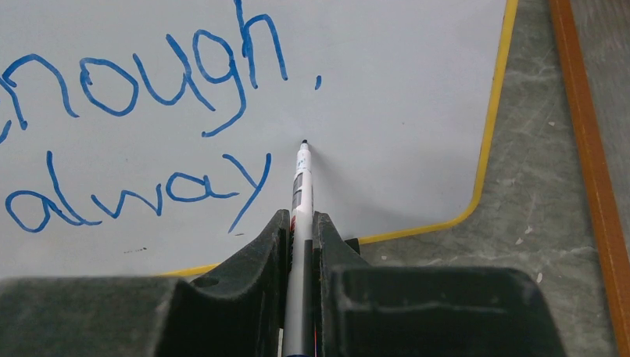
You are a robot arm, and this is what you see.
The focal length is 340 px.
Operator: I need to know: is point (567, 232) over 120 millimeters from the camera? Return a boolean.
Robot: true
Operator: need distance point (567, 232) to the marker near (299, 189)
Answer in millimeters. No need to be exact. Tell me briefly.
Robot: From point (567, 232) to the marker near (299, 189) it is 259 millimeters.
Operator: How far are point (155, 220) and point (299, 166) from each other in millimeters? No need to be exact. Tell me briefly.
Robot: In the real scene, point (155, 220) and point (299, 166) are separated by 104 millimeters, point to point.
